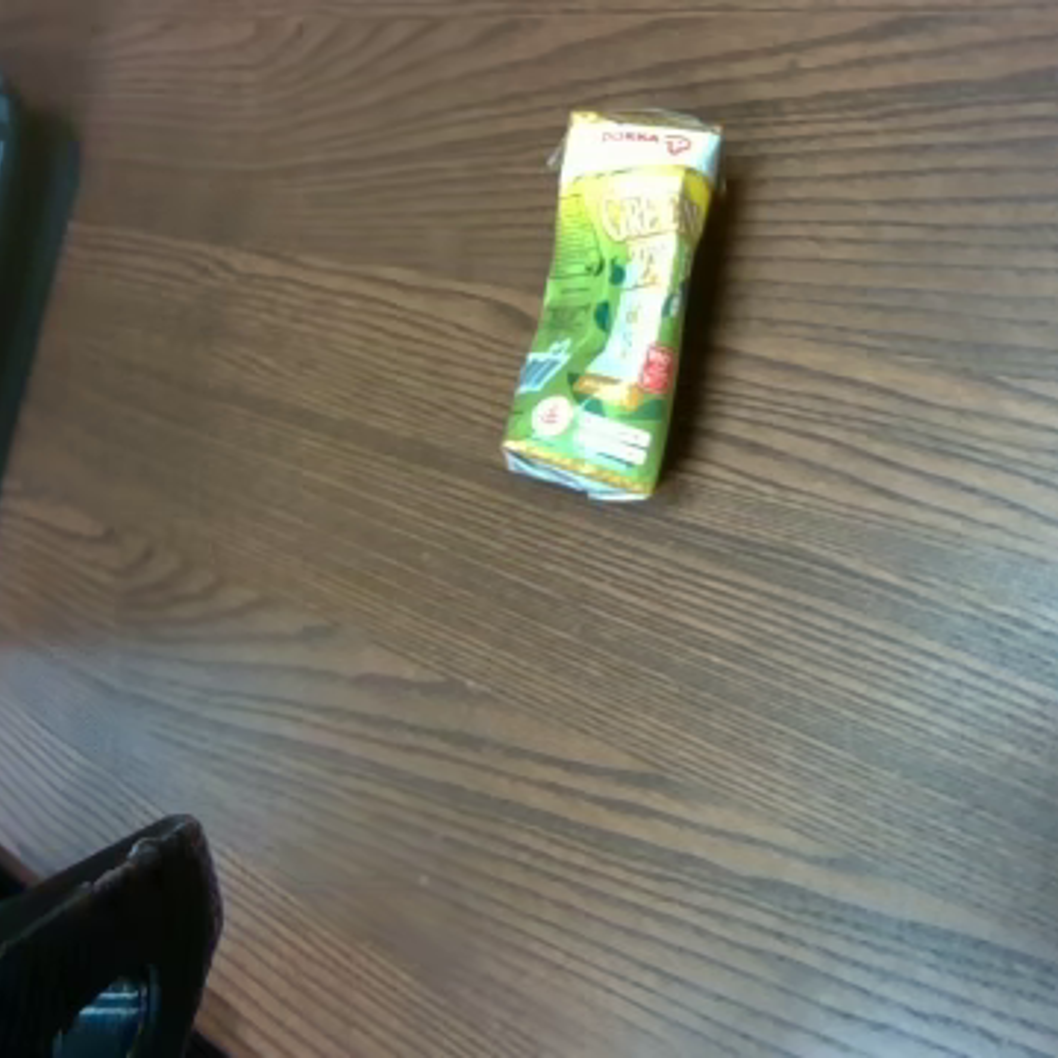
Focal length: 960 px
Q1. How long is the packet at pixel (x=592, y=412) in reality?
[A] 0.132 metres
[B] 0.069 metres
A1. [A] 0.132 metres

